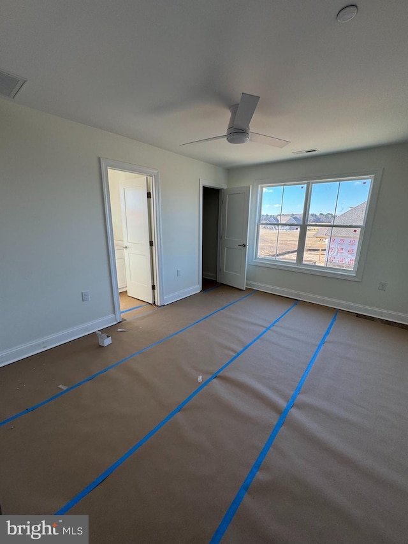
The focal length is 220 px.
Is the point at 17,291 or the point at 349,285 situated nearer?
the point at 17,291

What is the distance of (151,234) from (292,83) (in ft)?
8.69

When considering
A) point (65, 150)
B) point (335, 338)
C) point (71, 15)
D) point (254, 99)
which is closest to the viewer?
point (71, 15)

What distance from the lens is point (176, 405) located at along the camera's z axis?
72.4 inches

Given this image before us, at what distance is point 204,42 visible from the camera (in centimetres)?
132

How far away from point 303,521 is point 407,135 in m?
3.97

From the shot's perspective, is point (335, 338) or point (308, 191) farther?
point (308, 191)

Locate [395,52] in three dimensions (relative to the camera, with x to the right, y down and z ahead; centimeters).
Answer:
(120, -137, 137)

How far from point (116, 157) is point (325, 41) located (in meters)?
2.48

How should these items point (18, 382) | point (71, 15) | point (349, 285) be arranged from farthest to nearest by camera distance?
1. point (349, 285)
2. point (18, 382)
3. point (71, 15)

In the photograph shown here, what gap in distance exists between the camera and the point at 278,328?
3.13 m

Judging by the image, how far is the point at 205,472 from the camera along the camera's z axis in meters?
1.37

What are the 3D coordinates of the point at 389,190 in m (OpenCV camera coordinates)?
(2.73, -1.20, 3.22)

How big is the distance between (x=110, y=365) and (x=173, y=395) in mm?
834

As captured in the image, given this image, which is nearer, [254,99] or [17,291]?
[254,99]

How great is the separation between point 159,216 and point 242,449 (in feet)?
10.3

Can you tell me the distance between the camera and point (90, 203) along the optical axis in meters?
2.74

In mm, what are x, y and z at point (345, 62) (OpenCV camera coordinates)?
(950, -1405, 1463)

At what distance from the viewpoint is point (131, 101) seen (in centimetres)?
199

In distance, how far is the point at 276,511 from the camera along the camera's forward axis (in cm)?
119

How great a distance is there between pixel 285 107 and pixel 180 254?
269cm

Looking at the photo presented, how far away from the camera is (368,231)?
3.44m

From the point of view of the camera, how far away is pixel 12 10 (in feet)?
3.64
